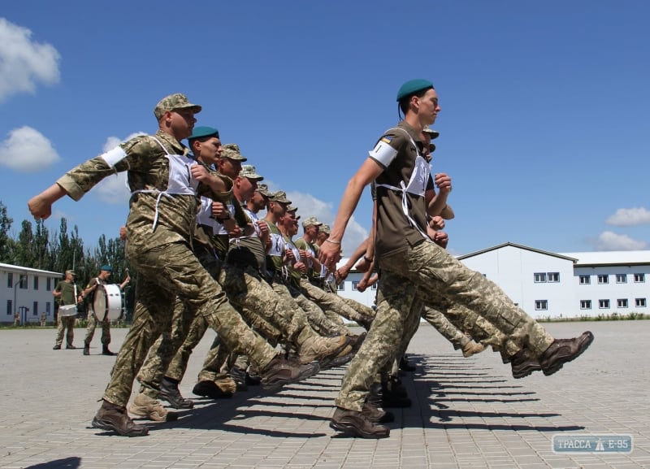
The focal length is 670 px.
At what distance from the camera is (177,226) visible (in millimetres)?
4969

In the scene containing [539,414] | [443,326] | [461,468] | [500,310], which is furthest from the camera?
[443,326]

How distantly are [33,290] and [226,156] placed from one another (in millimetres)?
68064

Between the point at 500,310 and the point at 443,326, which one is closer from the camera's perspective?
the point at 500,310

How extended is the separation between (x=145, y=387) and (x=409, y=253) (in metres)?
2.70

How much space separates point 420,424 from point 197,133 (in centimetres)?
319

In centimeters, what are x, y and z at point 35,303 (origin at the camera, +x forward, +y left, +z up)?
(6875, 2984, -711)

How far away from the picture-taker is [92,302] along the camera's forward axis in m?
15.0

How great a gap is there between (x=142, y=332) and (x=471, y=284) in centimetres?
254

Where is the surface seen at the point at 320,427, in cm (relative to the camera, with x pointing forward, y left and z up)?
(521, 3, -151)

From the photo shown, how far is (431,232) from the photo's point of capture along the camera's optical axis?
5.82 meters

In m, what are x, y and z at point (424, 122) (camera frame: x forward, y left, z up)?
(5.19, -0.77, 0.87)

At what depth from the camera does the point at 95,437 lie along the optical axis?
4.85 metres

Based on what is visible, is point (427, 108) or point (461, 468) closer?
point (461, 468)

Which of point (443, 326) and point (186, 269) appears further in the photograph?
point (443, 326)

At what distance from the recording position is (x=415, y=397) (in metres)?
7.04

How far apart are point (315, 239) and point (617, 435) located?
8.85 meters

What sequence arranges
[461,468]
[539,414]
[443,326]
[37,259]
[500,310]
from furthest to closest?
1. [37,259]
2. [443,326]
3. [539,414]
4. [500,310]
5. [461,468]

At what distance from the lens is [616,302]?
7062cm

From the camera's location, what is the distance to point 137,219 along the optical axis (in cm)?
493

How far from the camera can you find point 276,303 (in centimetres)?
554

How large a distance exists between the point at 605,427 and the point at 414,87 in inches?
114

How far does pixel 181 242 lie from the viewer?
4.92m
